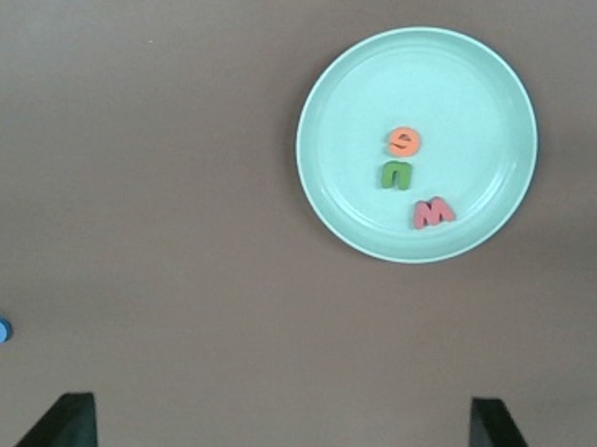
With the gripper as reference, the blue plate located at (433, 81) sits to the right.
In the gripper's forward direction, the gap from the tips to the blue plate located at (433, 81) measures 37.8 centimeters.
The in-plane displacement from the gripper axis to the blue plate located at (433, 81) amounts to 10.0 centimeters right and 10.0 centimeters up.
